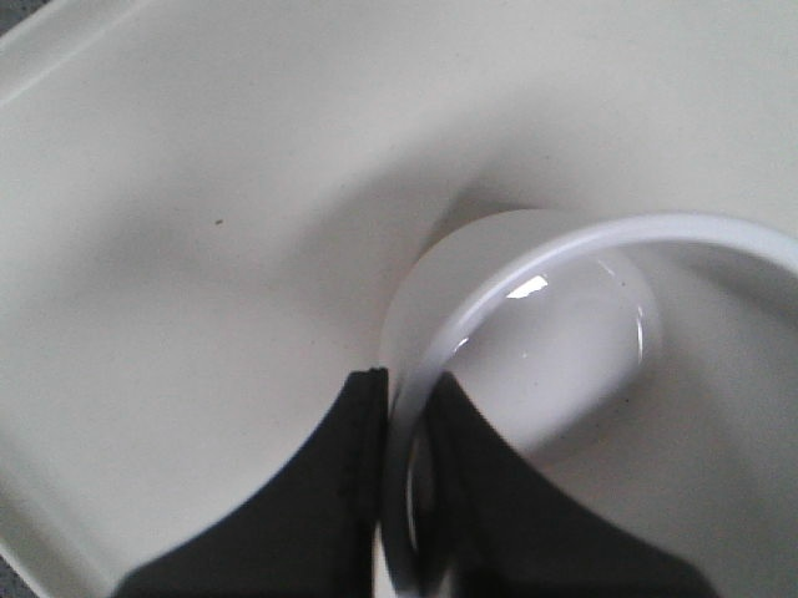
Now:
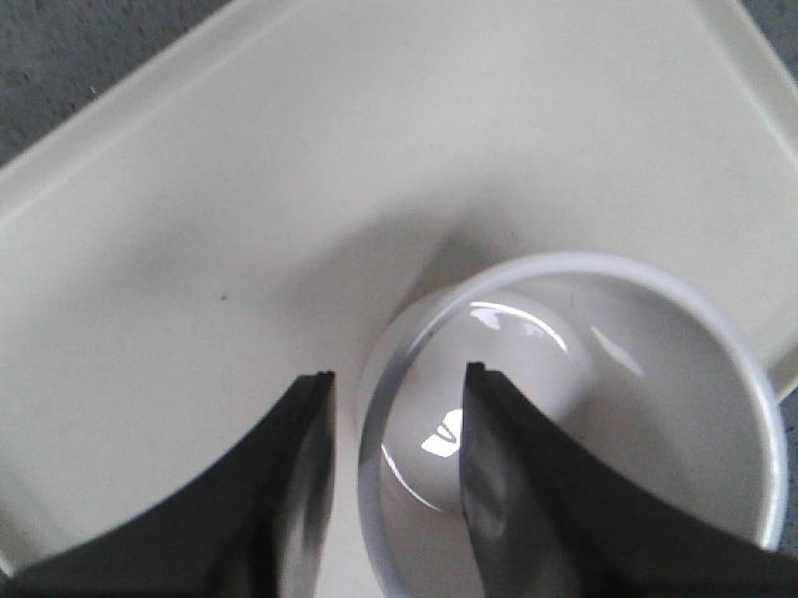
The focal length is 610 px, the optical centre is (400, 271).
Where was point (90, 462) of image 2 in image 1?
[62, 403]
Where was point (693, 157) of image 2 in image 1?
[758, 65]
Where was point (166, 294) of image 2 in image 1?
[145, 214]
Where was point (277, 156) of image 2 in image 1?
[273, 53]
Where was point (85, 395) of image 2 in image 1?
[54, 328]
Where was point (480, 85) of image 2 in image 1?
out of view
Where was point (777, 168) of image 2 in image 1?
out of view
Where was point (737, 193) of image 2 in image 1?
out of view
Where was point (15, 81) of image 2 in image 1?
out of view
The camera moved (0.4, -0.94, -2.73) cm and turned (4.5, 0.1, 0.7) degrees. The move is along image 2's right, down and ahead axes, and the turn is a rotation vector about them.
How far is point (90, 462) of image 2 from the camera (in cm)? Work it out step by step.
Same point in image 1: (62, 403)
Lens distortion: small
Without the rotation = (62, 403) rotated by (-4.5, -0.1, -0.7) degrees = (56, 459)
Parallax in x = 56 - 90 = -34 px
Pixels from centre = 56 - 400 = -344 px
Depth = (focal length * move right - pixels from centre * move ahead) / parallax = (610 * 0.4 - (-344) * (-2.73)) / (-34) = (244 - 939.12) / (-34) = -695.12 / (-34) = 20.4 cm
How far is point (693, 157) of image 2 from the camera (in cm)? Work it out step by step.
Same point in image 1: (758, 65)
Lens distortion: small
Without the rotation = (758, 65) rotated by (-4.5, -0.1, -0.7) degrees = (746, 113)
Parallax in x = 746 - 693 = 53 px
Pixels from centre = 746 - 400 = 346 px
Depth = (focal length * move right - pixels from centre * move ahead) / parallax = (610 * 0.4 - 346 * (-2.73)) / 53 = (244 - (-944.58)) / 53 = 1188.58 / 53 = 22.4 cm
